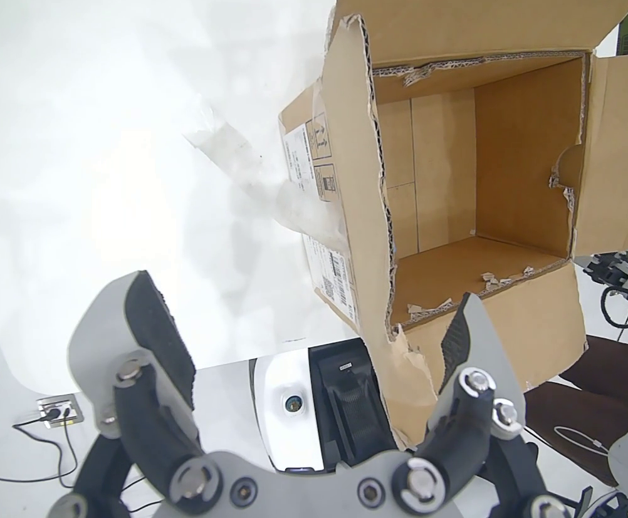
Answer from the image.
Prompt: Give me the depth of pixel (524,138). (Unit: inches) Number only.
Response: 15.6

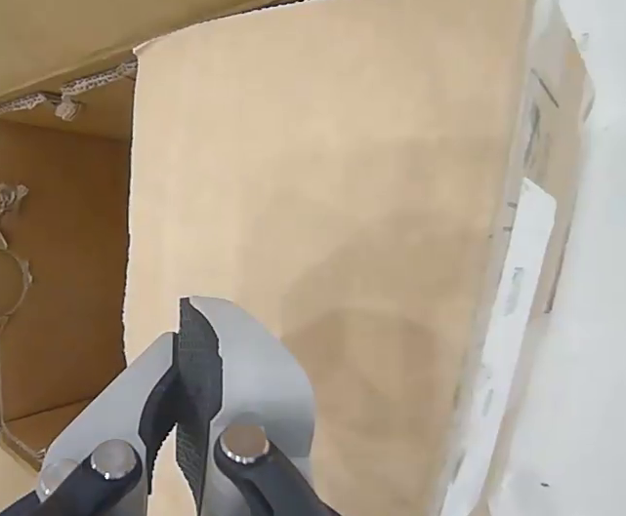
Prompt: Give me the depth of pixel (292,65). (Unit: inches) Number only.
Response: 5.8

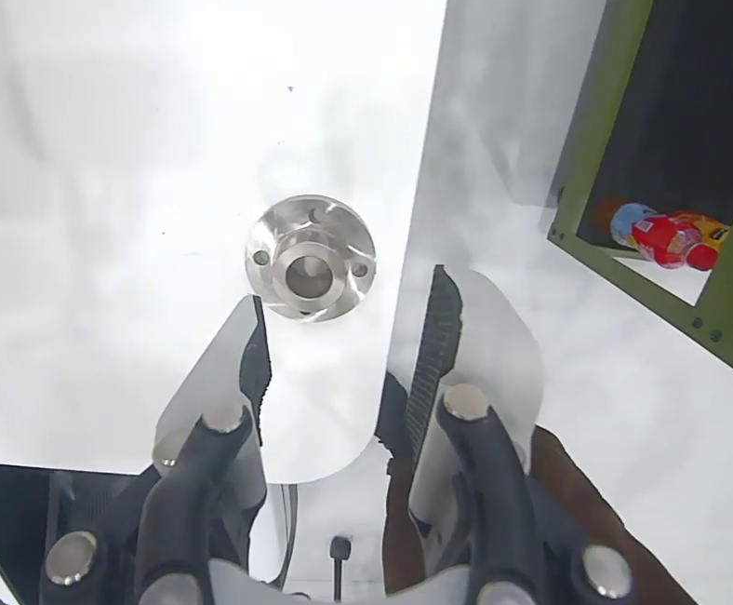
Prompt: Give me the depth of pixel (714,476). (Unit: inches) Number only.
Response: 42.4

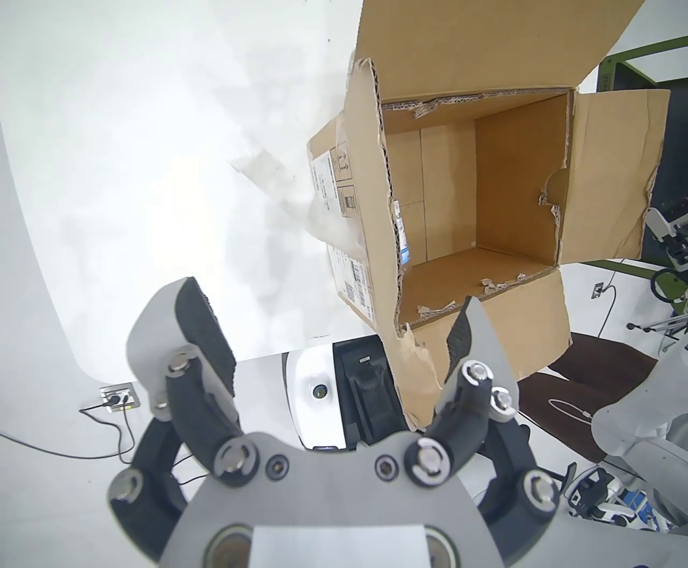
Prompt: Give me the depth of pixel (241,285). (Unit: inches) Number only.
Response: 15.3

